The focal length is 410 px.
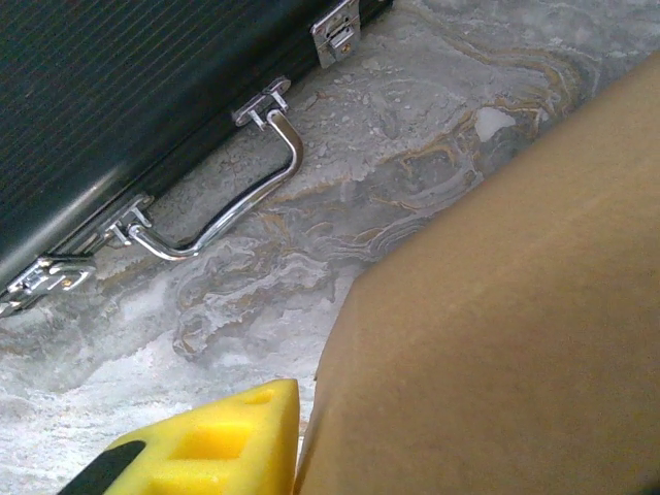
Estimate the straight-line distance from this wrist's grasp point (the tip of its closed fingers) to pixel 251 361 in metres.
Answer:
0.156

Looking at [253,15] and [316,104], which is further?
[316,104]

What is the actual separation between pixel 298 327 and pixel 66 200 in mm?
133

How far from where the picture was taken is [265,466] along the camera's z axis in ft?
0.188

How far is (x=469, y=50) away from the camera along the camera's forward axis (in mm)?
228

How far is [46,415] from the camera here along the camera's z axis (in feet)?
0.815

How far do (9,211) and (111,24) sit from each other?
0.097 meters

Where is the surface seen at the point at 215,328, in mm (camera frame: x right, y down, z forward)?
(-71, 48, 239)

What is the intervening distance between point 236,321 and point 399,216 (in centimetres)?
11.3

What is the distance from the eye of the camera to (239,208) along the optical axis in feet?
0.748

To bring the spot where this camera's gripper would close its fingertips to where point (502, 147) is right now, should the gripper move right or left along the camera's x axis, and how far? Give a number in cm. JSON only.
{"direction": "right", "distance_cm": 9.3}

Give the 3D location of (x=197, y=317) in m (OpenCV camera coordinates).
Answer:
(-0.082, 0.041, 0.240)

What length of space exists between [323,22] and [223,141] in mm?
82

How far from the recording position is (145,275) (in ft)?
0.799

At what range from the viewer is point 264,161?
23.7 cm

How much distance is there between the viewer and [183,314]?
0.792 feet

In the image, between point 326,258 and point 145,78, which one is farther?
point 326,258

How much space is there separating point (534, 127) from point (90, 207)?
235 mm

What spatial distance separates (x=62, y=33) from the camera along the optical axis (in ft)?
0.594

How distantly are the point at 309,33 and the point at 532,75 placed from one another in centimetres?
12.8

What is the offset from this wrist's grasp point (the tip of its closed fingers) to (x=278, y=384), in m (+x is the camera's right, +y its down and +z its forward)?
(-0.013, -0.007, -0.009)

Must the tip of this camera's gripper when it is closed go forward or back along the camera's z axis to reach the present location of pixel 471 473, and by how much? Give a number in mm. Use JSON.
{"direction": "back", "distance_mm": 36}

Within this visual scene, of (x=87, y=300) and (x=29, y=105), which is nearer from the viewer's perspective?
(x=29, y=105)

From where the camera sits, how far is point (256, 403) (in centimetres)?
7.7

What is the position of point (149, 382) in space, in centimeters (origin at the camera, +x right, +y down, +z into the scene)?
(-11.2, 8.1, 24.3)
